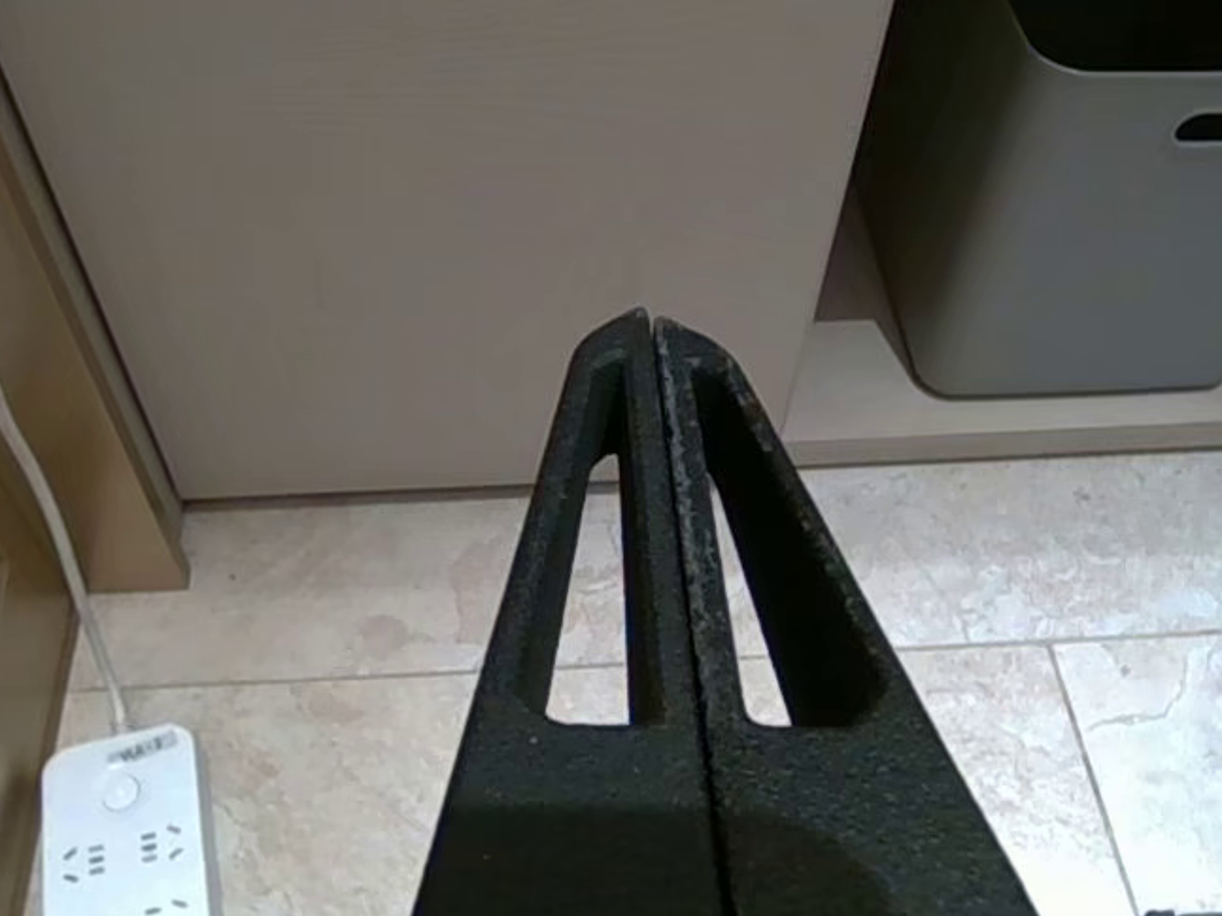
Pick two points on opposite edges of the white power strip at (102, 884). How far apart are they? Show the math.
Physical size ≈ 9.5 cm
Edge pixels: (42, 886), (212, 883)
Apparent size = √((212 - 42)² + (886 - 883)²) = 170 px
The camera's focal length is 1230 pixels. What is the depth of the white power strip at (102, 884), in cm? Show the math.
Depth = focal length · physical size / apparent size = 1230 · 9.5 / 170 = 68.7 cm
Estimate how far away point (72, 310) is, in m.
0.619
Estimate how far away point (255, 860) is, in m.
0.716
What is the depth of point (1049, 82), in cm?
63.7
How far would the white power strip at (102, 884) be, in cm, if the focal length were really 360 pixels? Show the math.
Depth = focal length · physical size / apparent size = 360 · 9.5 / 170 = 20.1 cm
